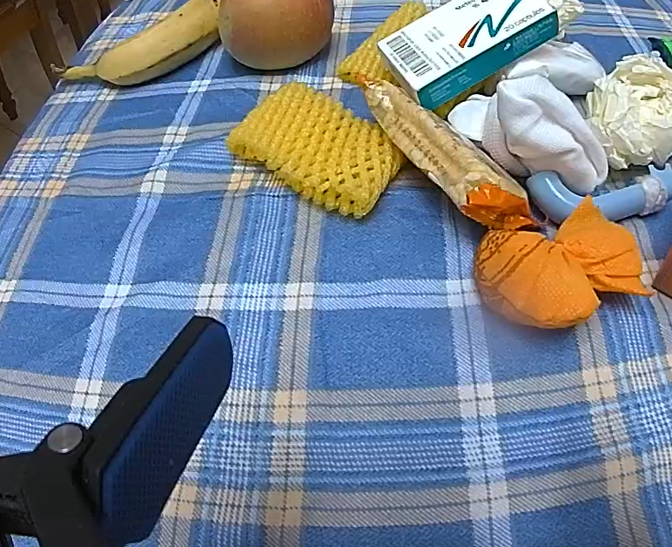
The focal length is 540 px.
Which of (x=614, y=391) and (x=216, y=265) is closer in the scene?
(x=614, y=391)

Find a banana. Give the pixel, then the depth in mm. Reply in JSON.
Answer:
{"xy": [154, 41], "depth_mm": 301}

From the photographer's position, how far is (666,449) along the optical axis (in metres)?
0.160

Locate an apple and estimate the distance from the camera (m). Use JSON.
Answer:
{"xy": [276, 15], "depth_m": 0.274}

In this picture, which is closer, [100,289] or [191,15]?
[100,289]

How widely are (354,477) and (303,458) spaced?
19mm

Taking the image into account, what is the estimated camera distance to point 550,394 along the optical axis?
0.594ft

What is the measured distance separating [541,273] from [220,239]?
0.455 feet

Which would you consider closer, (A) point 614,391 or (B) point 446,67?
(A) point 614,391

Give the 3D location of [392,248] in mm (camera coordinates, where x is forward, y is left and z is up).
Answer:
(227, -24, 11)

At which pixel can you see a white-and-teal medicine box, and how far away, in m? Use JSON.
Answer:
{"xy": [472, 37], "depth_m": 0.247}

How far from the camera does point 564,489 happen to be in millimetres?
160

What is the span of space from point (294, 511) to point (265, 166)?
0.547ft

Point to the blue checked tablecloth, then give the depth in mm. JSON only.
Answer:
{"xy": [380, 376], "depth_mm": 195}

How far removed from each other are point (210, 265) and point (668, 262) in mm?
192

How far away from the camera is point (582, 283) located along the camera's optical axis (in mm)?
178

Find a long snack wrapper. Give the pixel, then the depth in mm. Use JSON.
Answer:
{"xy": [441, 158], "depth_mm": 213}

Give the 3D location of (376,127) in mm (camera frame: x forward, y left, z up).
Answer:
(258, -19, 72)

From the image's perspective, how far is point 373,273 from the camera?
22.1cm

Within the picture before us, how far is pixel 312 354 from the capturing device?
7.97 inches

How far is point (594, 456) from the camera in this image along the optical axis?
0.164 m

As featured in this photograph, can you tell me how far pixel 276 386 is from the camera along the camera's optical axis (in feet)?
0.644

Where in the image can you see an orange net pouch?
[541, 280]
